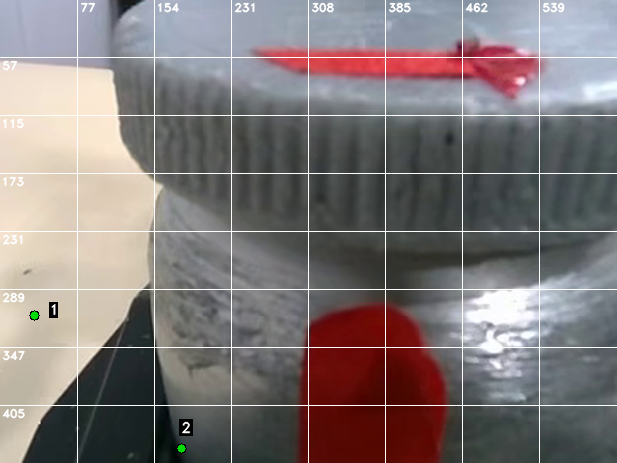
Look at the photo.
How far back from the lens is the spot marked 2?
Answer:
6.3 centimetres.
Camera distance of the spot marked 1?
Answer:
33.8 centimetres.
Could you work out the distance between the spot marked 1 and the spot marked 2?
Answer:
30.4 centimetres.
